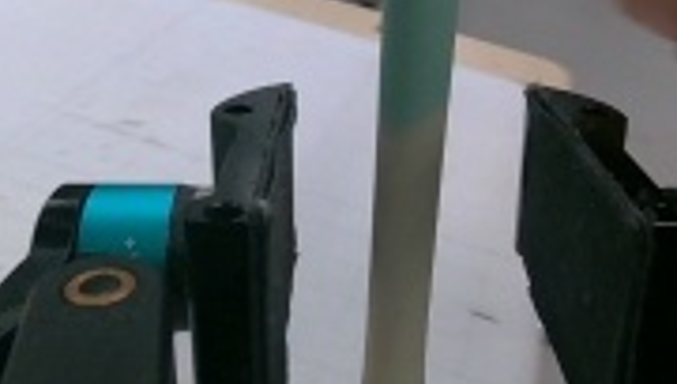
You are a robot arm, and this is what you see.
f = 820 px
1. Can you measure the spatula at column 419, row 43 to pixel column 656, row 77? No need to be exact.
237 cm
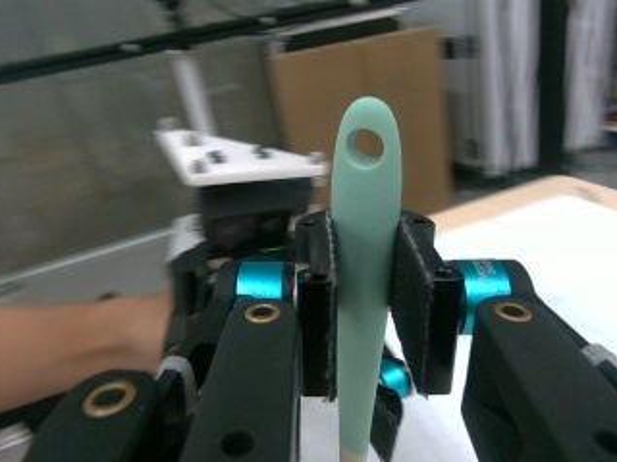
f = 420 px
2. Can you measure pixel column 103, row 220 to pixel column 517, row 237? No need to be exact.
236 cm
